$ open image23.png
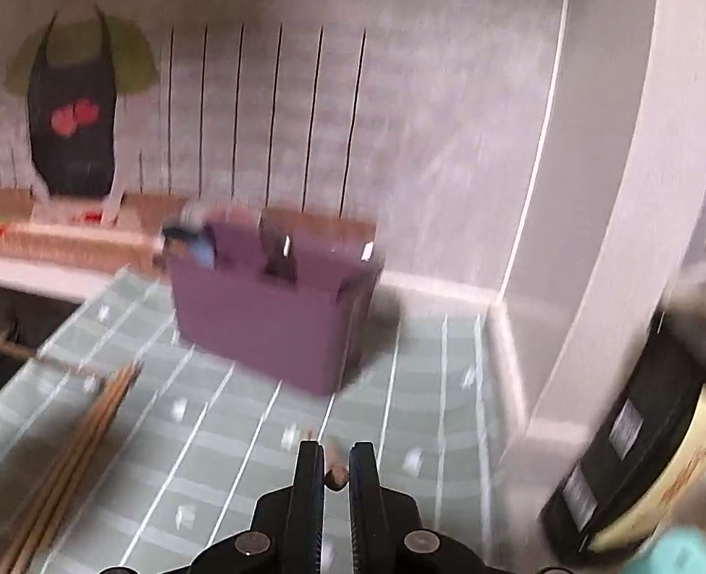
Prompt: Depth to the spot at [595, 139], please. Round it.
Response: 27 cm.

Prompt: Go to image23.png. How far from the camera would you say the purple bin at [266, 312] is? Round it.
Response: 36 cm.

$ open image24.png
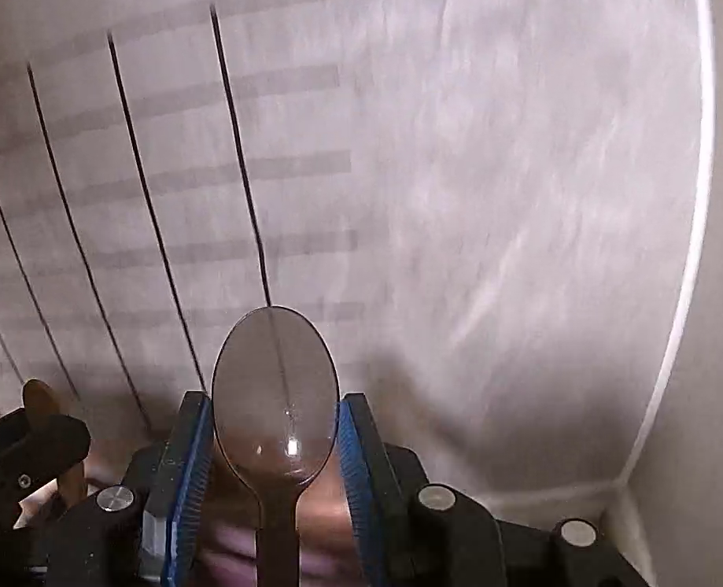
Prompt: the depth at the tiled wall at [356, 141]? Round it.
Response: 16 cm.

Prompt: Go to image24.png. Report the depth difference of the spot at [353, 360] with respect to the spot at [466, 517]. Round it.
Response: 13 cm.

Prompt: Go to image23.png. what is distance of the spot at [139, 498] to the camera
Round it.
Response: 26 cm.

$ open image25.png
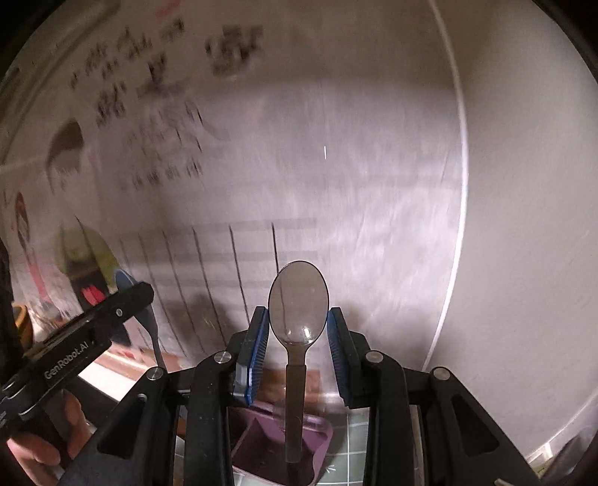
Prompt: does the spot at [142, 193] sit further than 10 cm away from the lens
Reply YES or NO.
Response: YES.

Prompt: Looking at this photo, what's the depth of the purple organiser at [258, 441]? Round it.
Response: 22 cm.

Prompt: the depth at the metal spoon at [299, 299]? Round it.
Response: 13 cm.

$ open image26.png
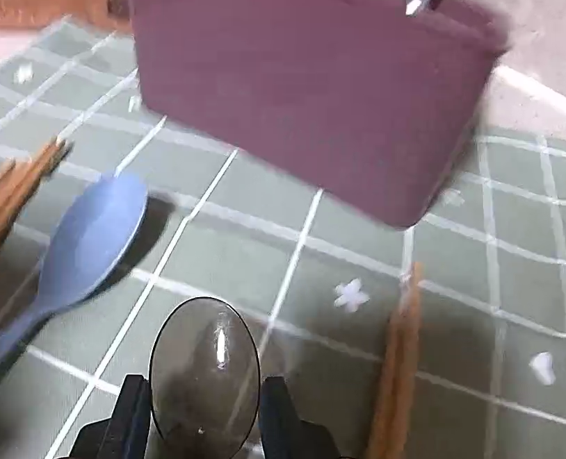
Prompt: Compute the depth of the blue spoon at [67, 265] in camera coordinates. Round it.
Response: 15 cm.

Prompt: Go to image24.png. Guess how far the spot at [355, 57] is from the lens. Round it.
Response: 15 cm.

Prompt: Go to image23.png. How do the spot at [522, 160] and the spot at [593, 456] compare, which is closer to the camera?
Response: The spot at [593, 456].

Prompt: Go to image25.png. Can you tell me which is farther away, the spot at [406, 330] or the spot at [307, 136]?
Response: The spot at [406, 330].

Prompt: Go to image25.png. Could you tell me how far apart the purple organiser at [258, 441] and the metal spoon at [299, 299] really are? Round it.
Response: 24 cm.

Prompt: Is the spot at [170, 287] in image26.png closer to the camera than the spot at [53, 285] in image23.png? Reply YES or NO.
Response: YES.

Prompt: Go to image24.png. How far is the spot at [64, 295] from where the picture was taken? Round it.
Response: 19 cm.

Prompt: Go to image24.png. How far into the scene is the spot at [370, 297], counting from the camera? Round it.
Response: 19 cm.

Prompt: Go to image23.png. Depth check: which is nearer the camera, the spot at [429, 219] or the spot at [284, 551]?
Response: The spot at [284, 551].

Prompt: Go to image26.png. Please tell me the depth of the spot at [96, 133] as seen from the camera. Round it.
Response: 22 cm.

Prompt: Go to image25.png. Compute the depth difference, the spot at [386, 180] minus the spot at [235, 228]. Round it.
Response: -3 cm.

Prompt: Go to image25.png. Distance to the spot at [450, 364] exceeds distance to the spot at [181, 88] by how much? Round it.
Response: 3 cm.

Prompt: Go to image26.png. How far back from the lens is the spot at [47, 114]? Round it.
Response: 23 cm.

